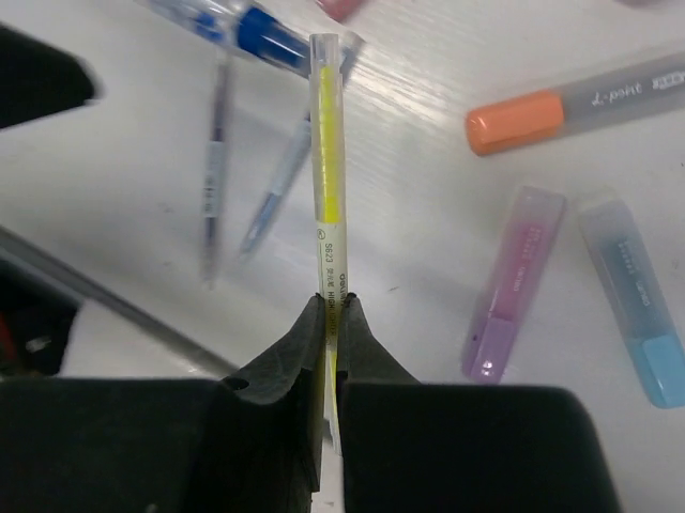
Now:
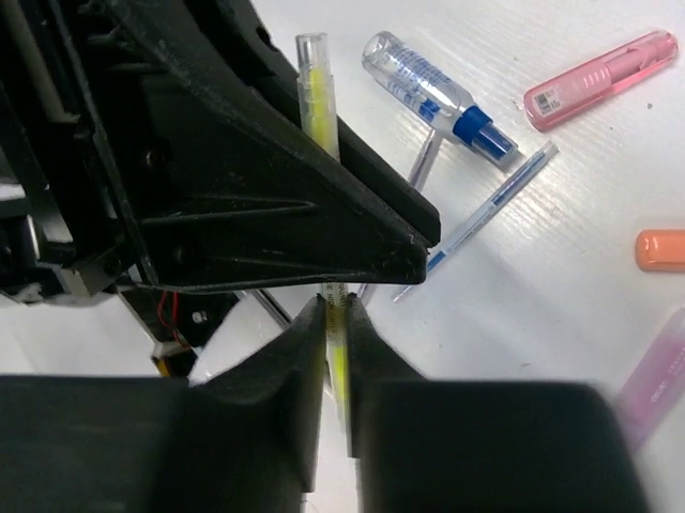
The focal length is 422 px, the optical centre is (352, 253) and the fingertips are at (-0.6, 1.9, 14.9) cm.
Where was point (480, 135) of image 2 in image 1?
[265, 41]
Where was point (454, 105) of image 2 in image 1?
[228, 10]
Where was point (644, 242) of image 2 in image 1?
[473, 124]
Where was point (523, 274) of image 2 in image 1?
[364, 192]
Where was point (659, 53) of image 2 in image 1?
out of view
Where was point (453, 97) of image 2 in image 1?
[224, 2]
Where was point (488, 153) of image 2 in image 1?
[283, 61]
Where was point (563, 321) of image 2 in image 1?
[415, 232]
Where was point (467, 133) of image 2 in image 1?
[252, 43]
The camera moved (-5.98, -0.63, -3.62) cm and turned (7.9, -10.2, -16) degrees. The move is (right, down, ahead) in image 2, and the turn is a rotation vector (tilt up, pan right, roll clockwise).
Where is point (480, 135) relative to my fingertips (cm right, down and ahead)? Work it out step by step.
In image 1: (265, 41)
Lens distortion: small
Corrected for the turn = (265, 41) rotated by (-7.9, 10.2, 16) degrees = (393, 106)
Disparity in x = 393 - 480 = -87 px
Pixels from centre = 393 - 352 = 41 px
Depth = (focal length · move right - pixels from centre · move ahead) / disparity = (422 · (-5.98) - 41 · (-3.62)) / (-87) = (-2523.56 - (-148.42)) / (-87) = -2375.14 / (-87) = 27.3 cm
Right of the camera = (x - centre x) · depth / focal length = (480 - 352) · 27.3 / 422 = 8.3 cm
Down from the camera = (y - centre y) · depth / focal length = (135 - 253) · 27.3 / 422 = -7.6 cm
From the fingertips = (right, down, depth) - fingertips = (8.3, -7.6, 27.3) - (-0.6, 1.9, 14.9) = (8.9, -9.5, 12.4) cm
Between the fingers? no
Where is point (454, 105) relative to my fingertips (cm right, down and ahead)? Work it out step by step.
In image 1: (228, 10)
Lens distortion: small
Corrected for the turn = (228, 10) rotated by (-7.9, 10.2, 16) degrees = (368, 74)
Disparity in x = 368 - 454 = -86 px
Pixels from centre = 368 - 352 = 16 px
Depth = (focal length · move right - pixels from centre · move ahead) / disparity = (422 · (-5.98) - 16 · (-3.62)) / (-86) = (-2523.56 - (-57.92)) / (-86) = -2465.64 / (-86) = 28.7 cm
Right of the camera = (x - centre x) · depth / focal length = (454 - 352) · 28.7 / 422 = 6.9 cm
Down from the camera = (y - centre y) · depth / focal length = (105 - 253) · 28.7 / 422 = -10.1 cm
From the fingertips = (right, down, depth) - fingertips = (6.9, -10.1, 28.7) - (-0.6, 1.9, 14.9) = (7.5, -12.0, 13.8) cm
Between the fingers? no
